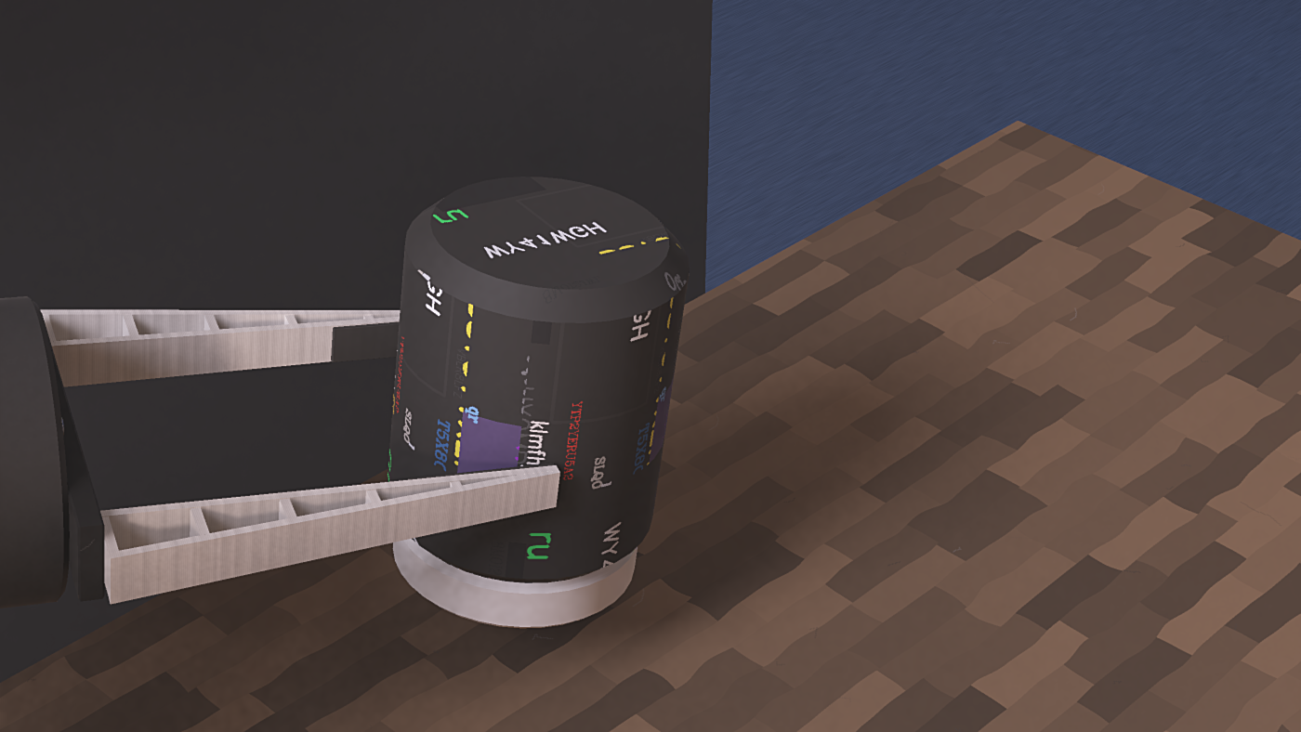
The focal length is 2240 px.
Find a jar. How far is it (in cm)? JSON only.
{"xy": [536, 380], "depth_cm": 55.4}
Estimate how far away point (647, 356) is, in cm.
56.5
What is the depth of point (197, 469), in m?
0.905
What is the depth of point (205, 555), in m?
0.521
